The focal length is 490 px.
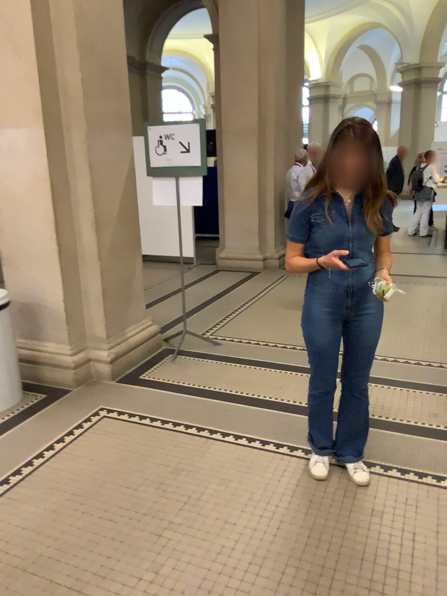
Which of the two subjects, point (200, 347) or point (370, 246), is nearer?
point (370, 246)

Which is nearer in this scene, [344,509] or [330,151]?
[330,151]

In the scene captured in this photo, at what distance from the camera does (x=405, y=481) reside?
235 cm

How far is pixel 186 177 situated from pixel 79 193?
0.91m

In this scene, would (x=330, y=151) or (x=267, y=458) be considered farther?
(x=267, y=458)

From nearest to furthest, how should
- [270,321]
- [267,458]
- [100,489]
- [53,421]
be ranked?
[100,489]
[267,458]
[53,421]
[270,321]

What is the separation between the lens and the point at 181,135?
3.78m

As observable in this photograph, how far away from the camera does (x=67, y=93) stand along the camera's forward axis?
3.12m

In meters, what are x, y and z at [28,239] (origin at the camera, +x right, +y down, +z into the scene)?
(-1.36, -0.39, 3.41)

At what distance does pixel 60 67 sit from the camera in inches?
121

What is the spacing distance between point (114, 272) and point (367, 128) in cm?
228

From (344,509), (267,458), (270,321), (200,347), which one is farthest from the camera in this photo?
(270,321)

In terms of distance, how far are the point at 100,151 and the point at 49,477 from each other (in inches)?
83.9

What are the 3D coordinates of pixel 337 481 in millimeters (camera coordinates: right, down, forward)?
(544, 892, 2373)

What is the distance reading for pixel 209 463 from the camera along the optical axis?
2.54 m

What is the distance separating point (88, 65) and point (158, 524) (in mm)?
2787

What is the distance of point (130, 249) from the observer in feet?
12.5

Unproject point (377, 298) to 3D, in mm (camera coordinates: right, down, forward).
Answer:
(667, 8, 2156)

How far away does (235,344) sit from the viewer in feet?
13.7

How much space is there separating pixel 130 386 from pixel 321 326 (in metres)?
1.73

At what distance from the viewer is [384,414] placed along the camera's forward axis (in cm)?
296

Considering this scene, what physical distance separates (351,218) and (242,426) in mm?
1417

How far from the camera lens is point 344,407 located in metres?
2.39
